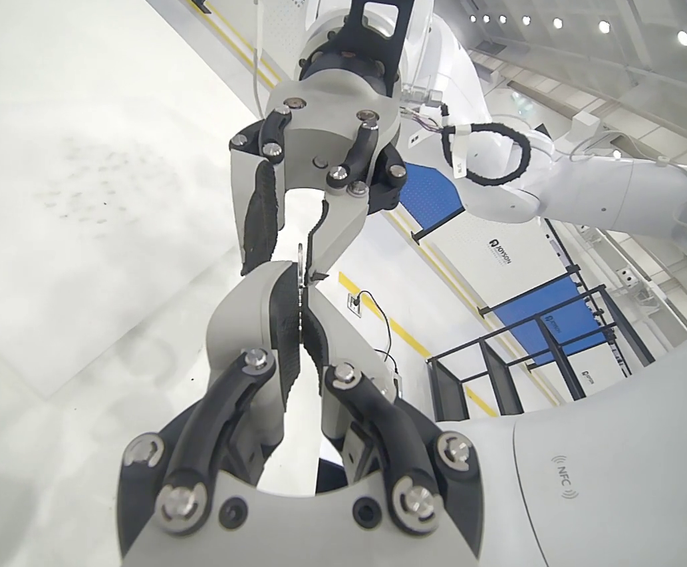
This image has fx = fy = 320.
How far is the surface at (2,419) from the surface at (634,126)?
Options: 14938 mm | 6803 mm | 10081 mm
6803 mm
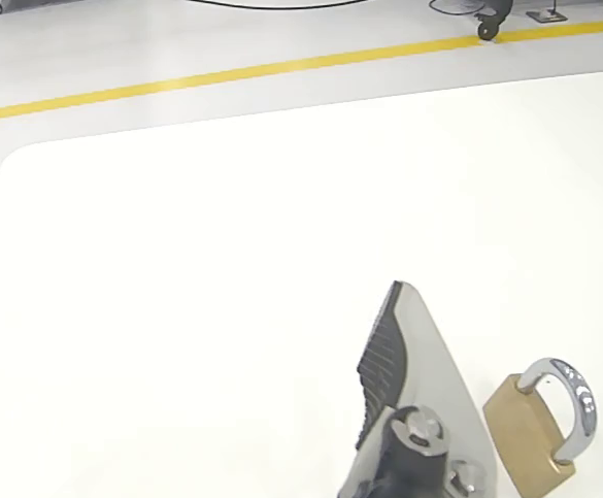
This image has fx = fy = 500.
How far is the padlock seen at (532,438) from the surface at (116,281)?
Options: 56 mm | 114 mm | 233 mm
233 mm
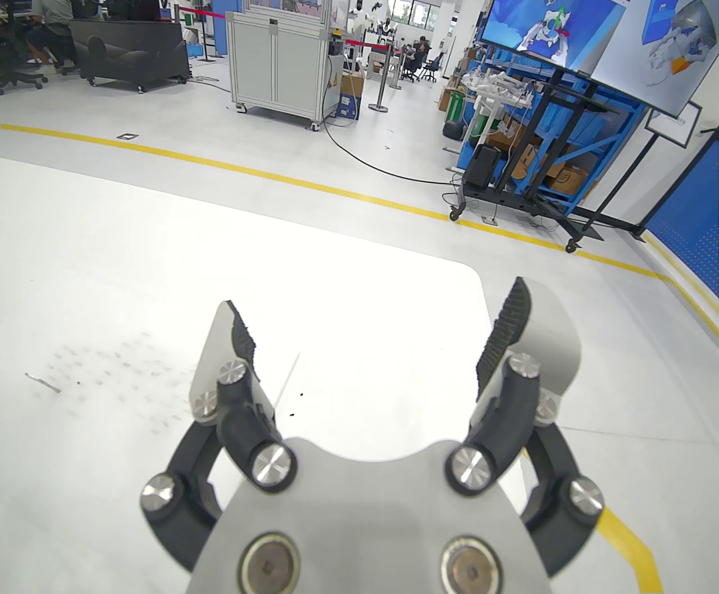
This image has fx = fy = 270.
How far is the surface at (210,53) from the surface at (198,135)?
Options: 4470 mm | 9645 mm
4470 mm
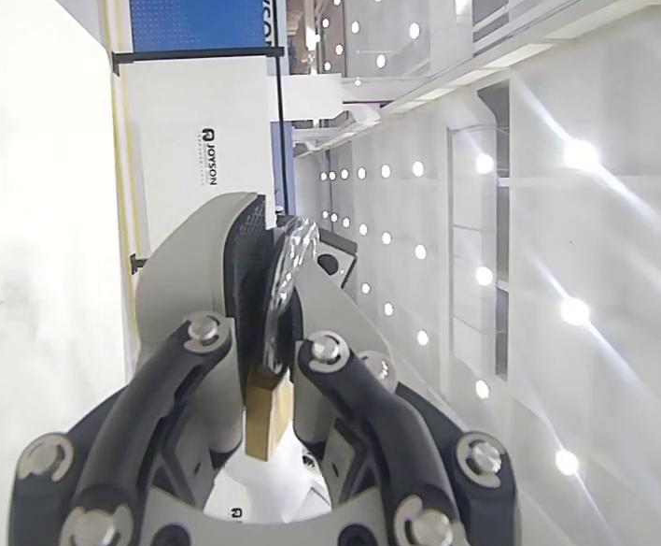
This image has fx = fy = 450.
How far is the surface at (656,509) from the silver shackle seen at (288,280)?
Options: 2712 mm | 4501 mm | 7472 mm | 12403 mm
7472 mm
